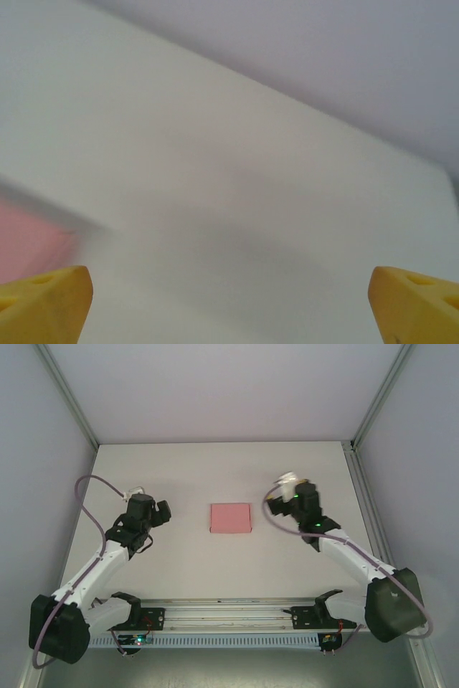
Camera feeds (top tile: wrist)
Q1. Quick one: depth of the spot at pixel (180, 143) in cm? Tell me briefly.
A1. Maybe 34.7 cm.

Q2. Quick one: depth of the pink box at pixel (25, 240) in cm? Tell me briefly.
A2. Maybe 23.7 cm.

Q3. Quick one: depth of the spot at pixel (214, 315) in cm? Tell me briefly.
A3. Maybe 24.4 cm.

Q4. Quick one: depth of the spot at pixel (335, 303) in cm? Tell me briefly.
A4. Maybe 27.9 cm.

